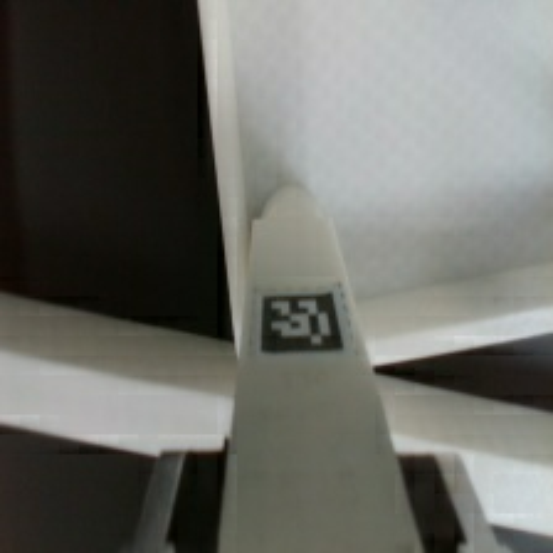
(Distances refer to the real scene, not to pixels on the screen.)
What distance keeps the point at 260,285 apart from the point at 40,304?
141 millimetres

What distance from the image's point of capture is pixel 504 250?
7.05 inches

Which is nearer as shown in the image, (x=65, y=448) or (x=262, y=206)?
(x=262, y=206)

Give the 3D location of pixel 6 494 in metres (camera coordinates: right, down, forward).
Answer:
(-0.150, 0.069, 0.212)

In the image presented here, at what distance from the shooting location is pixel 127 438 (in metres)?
0.170

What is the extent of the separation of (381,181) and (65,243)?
5.81 inches

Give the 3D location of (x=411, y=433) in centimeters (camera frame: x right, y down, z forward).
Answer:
(5.0, 3.5, 14.9)

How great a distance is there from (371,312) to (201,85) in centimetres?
9.5

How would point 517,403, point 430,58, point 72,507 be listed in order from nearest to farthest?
point 430,58 → point 517,403 → point 72,507

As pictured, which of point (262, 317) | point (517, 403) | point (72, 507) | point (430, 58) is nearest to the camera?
point (262, 317)

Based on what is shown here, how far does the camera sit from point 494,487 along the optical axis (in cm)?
16.9

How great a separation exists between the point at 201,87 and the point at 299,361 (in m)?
0.111

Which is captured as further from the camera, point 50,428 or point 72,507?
point 72,507

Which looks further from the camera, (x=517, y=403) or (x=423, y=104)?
(x=517, y=403)

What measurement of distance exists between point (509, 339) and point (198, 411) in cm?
14.2

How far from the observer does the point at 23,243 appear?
18.5 cm

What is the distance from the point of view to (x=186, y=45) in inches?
6.54

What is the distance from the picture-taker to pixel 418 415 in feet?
0.545

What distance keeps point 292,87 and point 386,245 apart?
0.059 meters

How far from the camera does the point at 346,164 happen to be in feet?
0.569

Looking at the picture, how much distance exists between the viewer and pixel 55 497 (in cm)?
21.2

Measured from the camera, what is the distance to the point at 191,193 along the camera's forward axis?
17.8 centimetres

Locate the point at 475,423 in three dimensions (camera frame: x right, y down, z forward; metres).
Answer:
(0.088, 0.038, 0.177)
